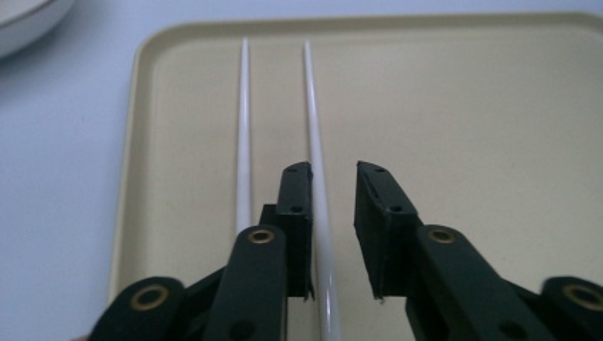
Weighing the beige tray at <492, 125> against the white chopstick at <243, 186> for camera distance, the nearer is the white chopstick.
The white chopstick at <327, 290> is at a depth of 0.120 metres.
